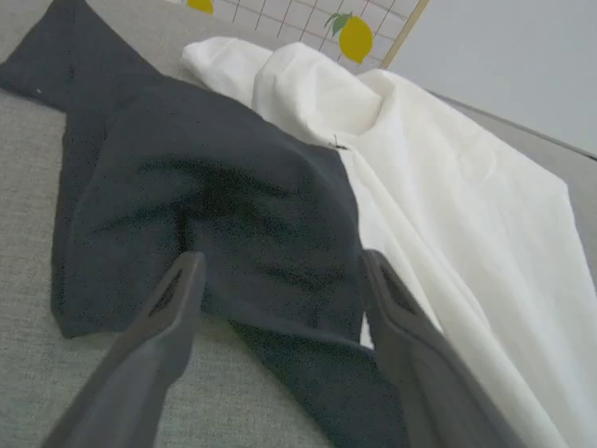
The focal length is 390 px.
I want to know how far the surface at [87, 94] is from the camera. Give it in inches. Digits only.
8
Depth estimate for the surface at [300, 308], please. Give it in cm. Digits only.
18
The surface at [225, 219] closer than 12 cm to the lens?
No.
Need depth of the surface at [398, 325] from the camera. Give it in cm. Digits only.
8
